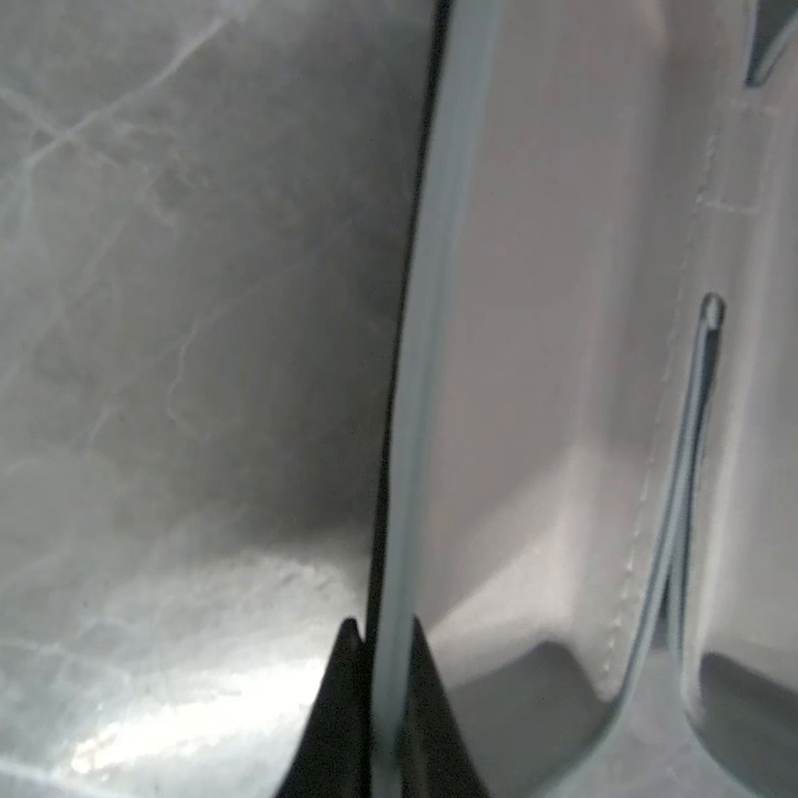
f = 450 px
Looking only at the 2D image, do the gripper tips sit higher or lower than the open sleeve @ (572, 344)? The gripper tips are lower in the 2D image.
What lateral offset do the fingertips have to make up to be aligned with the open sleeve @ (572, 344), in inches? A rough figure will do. 2 in right or so.
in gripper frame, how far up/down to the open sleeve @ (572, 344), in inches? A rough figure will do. Shift 2 in up.
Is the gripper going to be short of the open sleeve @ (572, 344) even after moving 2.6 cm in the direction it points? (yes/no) Yes
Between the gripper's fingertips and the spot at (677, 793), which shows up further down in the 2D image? The spot at (677, 793) is further down in the 2D image.
